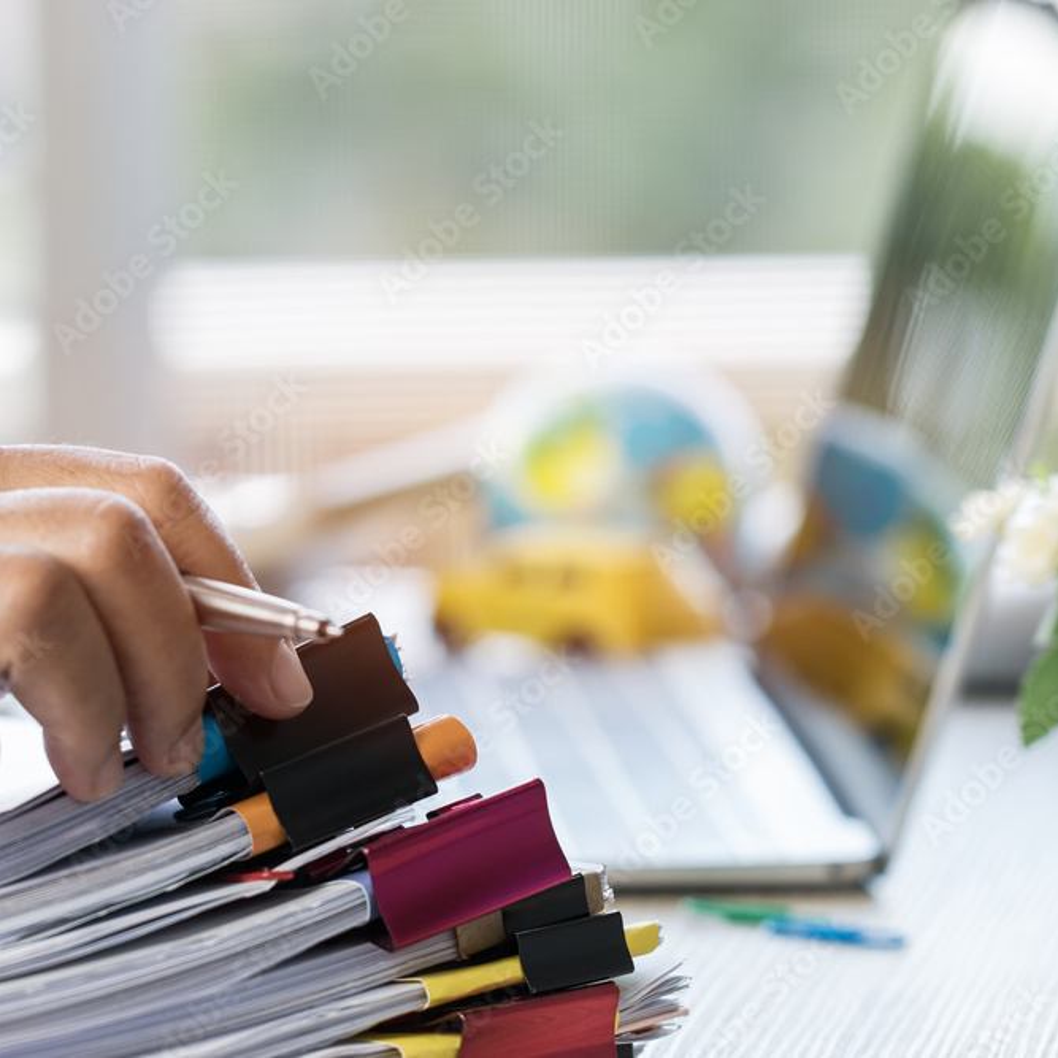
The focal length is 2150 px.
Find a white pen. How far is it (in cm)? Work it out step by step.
Pixel: (256, 613)
Endpoints: (189, 595), (341, 633)
Span in the image = sqrt((341 - 189)^2 + (633 - 595)^2) = 157 px
True span ≈ 3.1 cm
Distance = focal length * true span / span in the image = 2150 * 3.1 / 157 = 42.5 cm
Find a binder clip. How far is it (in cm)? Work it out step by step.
Pixel: (322, 744)
Endpoints: (192, 814), (411, 693)
Span in the image = sqrt((411 - 192)^2 + (814 - 693)^2) = 250 px
True span ≈ 5.3 cm
Distance = focal length * true span / span in the image = 2150 * 5.3 / 250 = 45.6 cm
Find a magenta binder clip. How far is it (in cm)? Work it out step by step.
Pixel: (465, 862)
Endpoints: (376, 901), (551, 825)
Span in the image = sqrt((551 - 376)^2 + (901 - 825)^2) = 191 px
True span ≈ 4.1 cm
Distance = focal length * true span / span in the image = 2150 * 4.1 / 191 = 46.2 cm
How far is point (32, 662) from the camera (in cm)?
42.3
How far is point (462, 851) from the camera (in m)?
0.461
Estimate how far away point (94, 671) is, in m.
0.429
